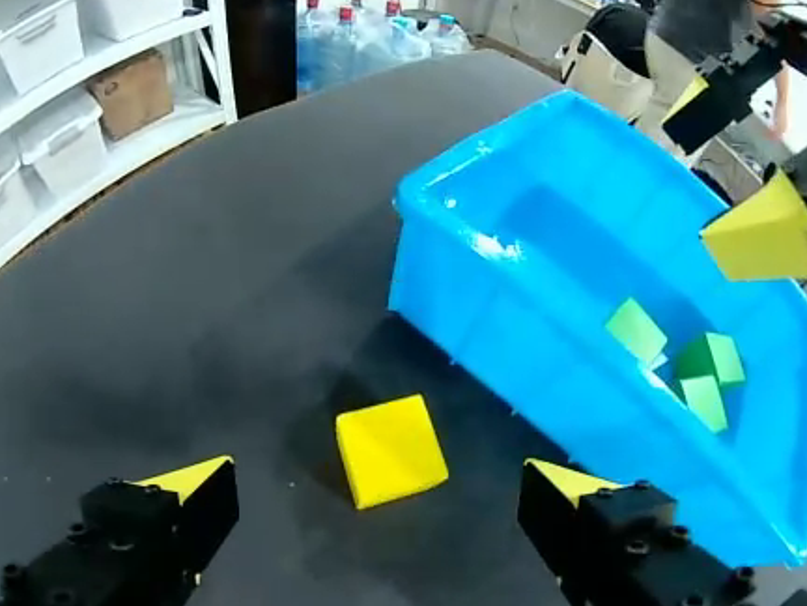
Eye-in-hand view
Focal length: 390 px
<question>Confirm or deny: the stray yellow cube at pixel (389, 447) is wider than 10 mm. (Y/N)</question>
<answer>Y</answer>
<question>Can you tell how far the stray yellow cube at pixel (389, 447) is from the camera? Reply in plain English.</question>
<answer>From where the picture was taken, the stray yellow cube at pixel (389, 447) is about 12.2 cm away.</answer>
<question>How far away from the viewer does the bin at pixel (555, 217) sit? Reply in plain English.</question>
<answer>The bin at pixel (555, 217) sits 22.5 cm from the camera.</answer>
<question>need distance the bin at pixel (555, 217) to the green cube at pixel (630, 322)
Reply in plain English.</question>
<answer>The distance from the bin at pixel (555, 217) to the green cube at pixel (630, 322) is 10.1 cm.</answer>
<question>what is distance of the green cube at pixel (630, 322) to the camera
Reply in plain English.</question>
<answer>The estimated depth of the green cube at pixel (630, 322) from the camera is 14.9 cm.</answer>
